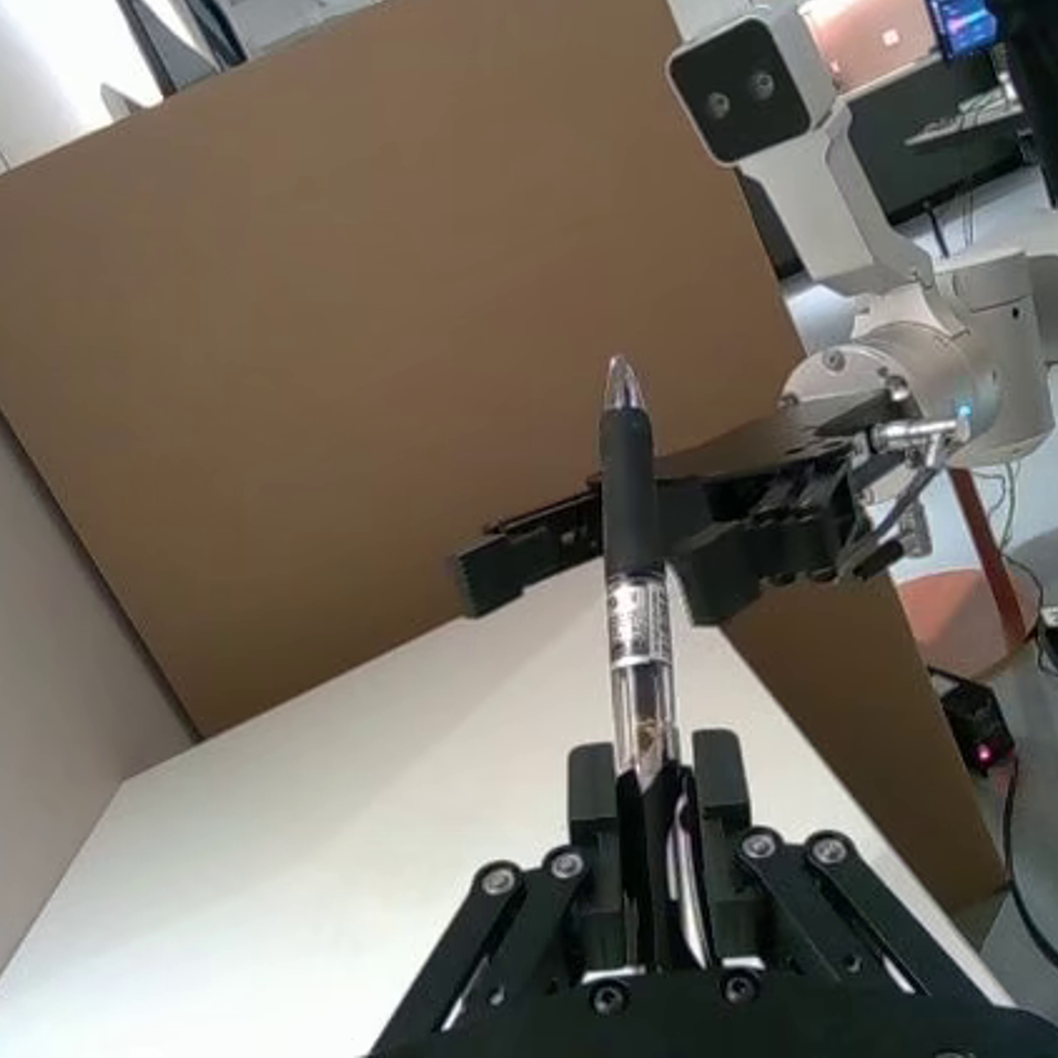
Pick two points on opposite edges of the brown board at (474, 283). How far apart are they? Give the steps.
Real size ≈ 68.8 cm
Edge pixels: (48, 481), (719, 171)
Size in pixels = √((719 - 48)² + (481 - 171)²) = 739 px
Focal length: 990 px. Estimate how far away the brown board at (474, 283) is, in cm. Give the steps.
Depth = focal length × real size / size in pixels = 990 × 68.8 / 739 = 92.2 cm
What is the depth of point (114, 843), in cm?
73.2
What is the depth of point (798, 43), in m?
0.32
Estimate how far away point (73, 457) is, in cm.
91.1
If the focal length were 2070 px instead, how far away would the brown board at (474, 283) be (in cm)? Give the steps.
Depth = focal length × real size / size in pixels = 2070 × 68.8 / 739 = 192.7 cm
